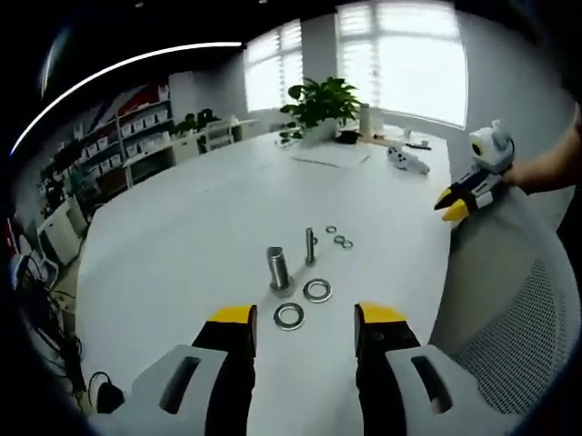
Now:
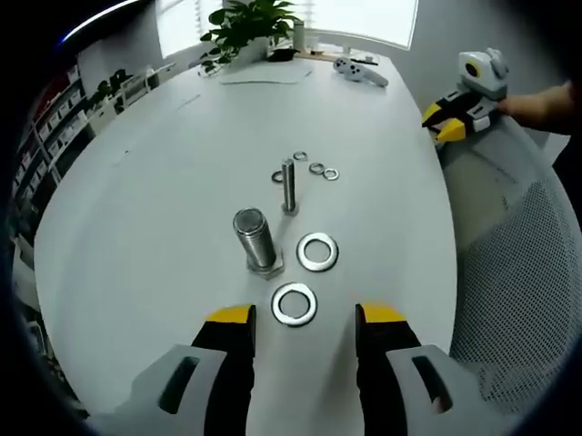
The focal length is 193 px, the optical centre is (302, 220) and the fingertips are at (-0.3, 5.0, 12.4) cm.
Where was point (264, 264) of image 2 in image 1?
[280, 286]
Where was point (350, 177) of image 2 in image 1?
[362, 250]
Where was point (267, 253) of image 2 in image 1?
[283, 280]
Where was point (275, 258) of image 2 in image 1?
[288, 285]
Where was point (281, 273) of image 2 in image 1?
[289, 297]
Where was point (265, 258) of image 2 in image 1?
[282, 282]
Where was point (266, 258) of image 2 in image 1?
[283, 283]
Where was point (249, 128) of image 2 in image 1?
[302, 202]
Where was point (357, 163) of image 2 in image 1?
[372, 240]
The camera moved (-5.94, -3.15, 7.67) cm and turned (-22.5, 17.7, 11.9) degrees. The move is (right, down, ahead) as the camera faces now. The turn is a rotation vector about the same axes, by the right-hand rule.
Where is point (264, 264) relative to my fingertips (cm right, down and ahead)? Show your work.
In image 1: (280, 286)
Lens distortion: small
With the camera's turn undone = (280, 286) rotated by (22.5, -17.7, -11.9) degrees = (225, 219)
Shift in y = 219 - 264 = -45 px
Pixels from centre = 219 - 220 = -1 px
Depth = (focal length * move down - pixels from centre * move ahead) / shift = (193 * (-3.15) - (-1) * 7.67) / (-45) = (-607.95 - (-7.67)) / (-45) = -600.28 / (-45) = 13.3 cm
Right of the camera = (x - centre x) * depth / focal length = (264 - 302) * 13.3 / 193 = -2.6 cm
Down from the camera = (y - centre y) * depth / focal length = (264 - 220) * 13.3 / 193 = 3.0 cm
Offset = (right, down, depth) - fingertips = (-2.6, 3.0, 13.3) - (-0.3, 5.0, 12.4) = (-2.3, -2.0, 0.9) cm
Between the fingers? no
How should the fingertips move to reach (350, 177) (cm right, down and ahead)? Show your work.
In image 1: (362, 250)
Lens distortion: small
With the camera's turn undone = (362, 250) rotated by (22.5, -17.7, -11.9) degrees = (298, 167)
Shift in x = 298 - 350 = -52 px
Pixels from centre = 298 - 302 = -4 px
Depth = (focal length * move right - pixels from centre * move ahead) / shift = (193 * (-5.94) - (-4) * 7.67) / (-52) = (-1146.42 - (-30.68)) / (-52) = -1115.74 / (-52) = 21.5 cm
Right of the camera: about 5.6 cm
Down from the camera: about -5.0 cm
Offset = (right, down, depth) - fingertips = (5.6, -5.0, 21.5) - (-0.3, 5.0, 12.4) = (5.9, -10.0, 9.1) cm
Between the fingers? no
